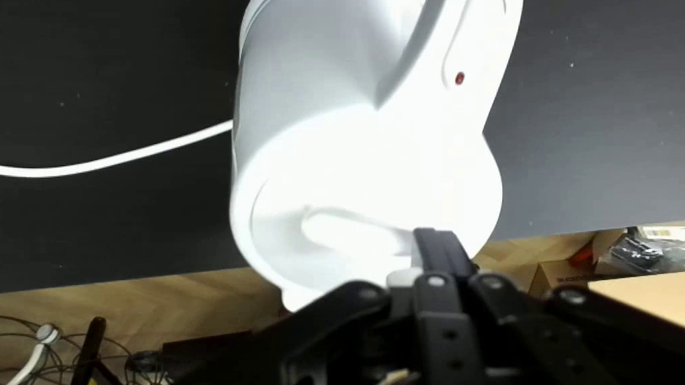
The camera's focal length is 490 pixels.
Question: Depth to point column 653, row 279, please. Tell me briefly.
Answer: Estimated at 137.9 cm.

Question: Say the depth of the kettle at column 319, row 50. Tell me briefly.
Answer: It's 21.8 cm away.

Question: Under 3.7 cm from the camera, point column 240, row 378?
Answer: no

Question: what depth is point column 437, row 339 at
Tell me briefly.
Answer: That's 9.6 cm.

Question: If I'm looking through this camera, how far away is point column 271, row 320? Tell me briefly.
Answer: Around 192.8 cm.

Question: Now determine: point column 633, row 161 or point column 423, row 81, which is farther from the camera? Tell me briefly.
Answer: Point column 633, row 161, by depth.

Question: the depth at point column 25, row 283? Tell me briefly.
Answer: Roughly 49.9 cm from the viewpoint.

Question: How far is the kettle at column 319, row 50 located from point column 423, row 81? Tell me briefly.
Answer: Looks like 5.9 cm.

